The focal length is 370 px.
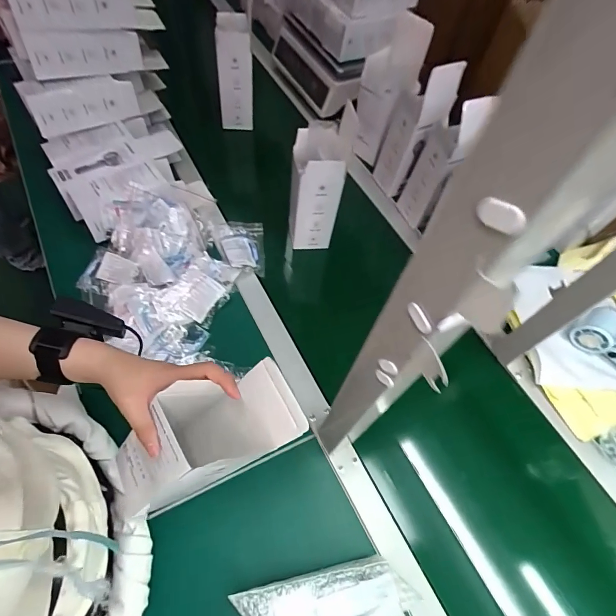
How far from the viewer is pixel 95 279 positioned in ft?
2.081

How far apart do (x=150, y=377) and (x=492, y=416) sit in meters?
0.702

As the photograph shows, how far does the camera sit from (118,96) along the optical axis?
0.750 meters

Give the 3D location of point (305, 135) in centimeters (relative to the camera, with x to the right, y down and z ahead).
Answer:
(-0.7, -27.3, 62.5)

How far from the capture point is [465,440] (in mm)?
830

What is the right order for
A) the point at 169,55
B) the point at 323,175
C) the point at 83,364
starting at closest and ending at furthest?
the point at 83,364 < the point at 323,175 < the point at 169,55

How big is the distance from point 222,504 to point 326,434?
188mm

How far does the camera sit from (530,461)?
72.0 centimetres

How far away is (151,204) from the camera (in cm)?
68.4

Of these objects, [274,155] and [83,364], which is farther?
[274,155]

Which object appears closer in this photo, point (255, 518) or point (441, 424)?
point (255, 518)

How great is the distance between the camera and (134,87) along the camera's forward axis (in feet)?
2.528

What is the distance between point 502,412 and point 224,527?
1.874ft

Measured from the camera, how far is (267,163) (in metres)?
1.264

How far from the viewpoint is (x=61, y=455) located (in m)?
0.372

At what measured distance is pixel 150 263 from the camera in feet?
2.157

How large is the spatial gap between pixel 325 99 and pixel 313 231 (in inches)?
15.33

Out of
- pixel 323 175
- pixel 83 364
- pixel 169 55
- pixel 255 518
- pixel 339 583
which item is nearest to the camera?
pixel 83 364

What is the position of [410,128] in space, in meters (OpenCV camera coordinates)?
(0.186, -0.326, 0.735)

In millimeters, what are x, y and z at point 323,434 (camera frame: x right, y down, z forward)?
(22, 196, 547)

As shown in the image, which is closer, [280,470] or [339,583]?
[339,583]

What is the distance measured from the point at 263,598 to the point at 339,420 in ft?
0.819

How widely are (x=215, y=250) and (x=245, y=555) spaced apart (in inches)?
19.96
